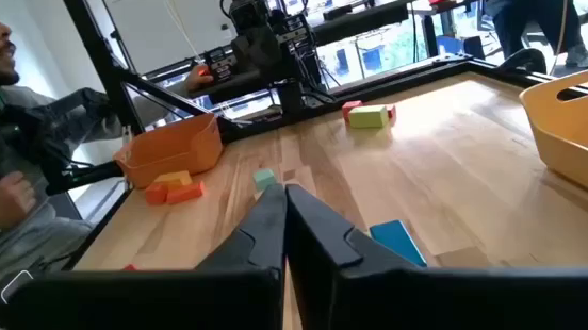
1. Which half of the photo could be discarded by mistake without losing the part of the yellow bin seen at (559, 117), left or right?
left
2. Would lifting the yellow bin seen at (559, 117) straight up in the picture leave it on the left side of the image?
no
